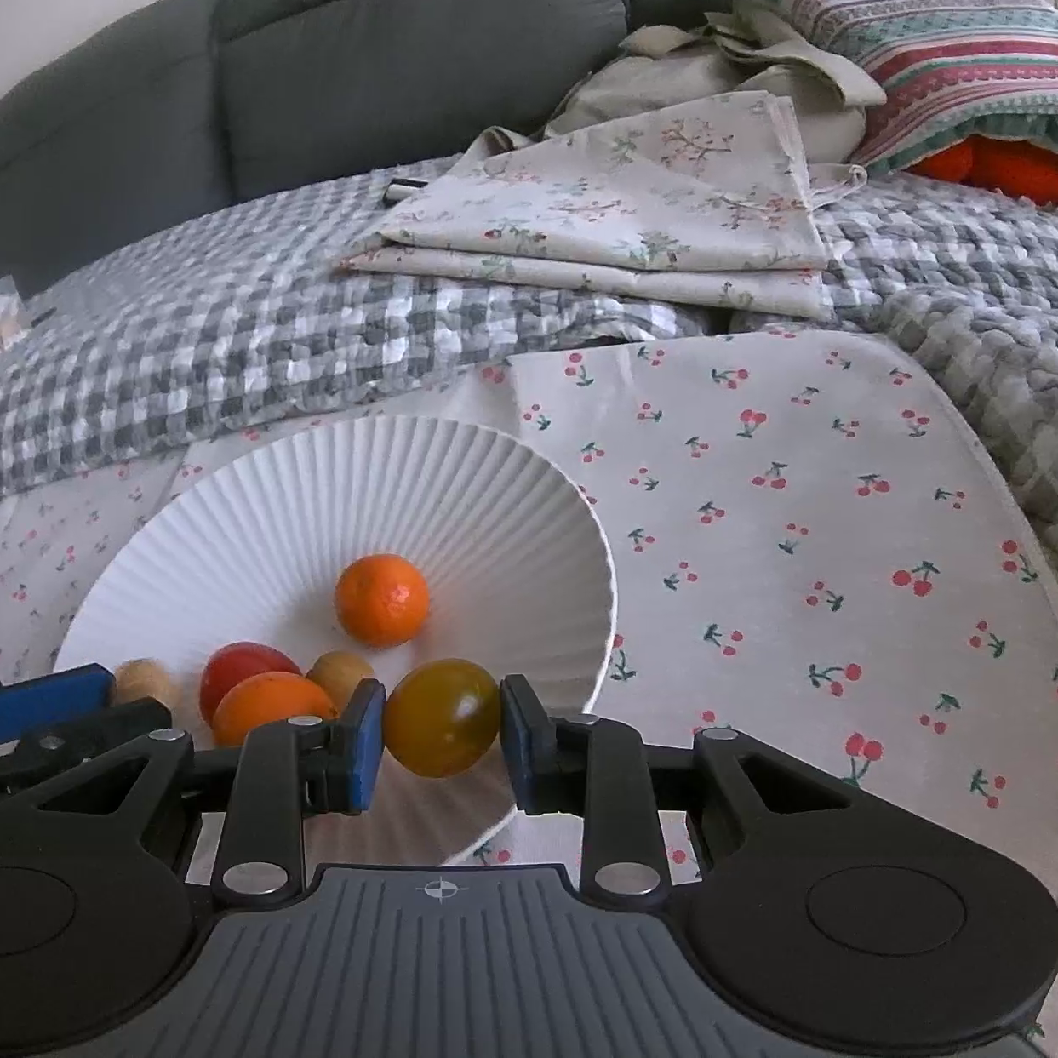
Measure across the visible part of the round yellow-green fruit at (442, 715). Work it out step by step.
Physical size ≈ 2.5 cm
Endpoints: (442, 660), (442, 778)
Apparent size = 778 - 660 = 118 px
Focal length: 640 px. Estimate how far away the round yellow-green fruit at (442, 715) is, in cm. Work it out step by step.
Depth = focal length * physical size / apparent size = 640 * 2.5 / 118 = 13.6 cm
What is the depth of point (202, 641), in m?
0.25
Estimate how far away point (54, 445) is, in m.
0.41
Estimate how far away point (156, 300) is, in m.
0.47
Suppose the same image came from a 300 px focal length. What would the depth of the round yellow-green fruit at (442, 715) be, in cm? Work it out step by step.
Depth = focal length * physical size / apparent size = 300 * 2.5 / 118 = 6.4 cm
